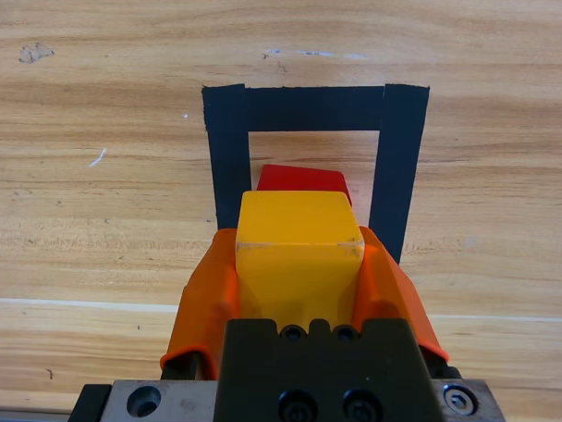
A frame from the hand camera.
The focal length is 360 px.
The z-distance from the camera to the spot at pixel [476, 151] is 6.8 inches.
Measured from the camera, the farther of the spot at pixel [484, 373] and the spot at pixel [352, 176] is the spot at pixel [484, 373].
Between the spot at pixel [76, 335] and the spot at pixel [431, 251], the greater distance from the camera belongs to the spot at pixel [76, 335].
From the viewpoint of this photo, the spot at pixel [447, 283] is 8.1 inches away.
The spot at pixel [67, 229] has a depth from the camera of 8.1 inches.
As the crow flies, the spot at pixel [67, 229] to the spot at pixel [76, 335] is 3.4 inches.
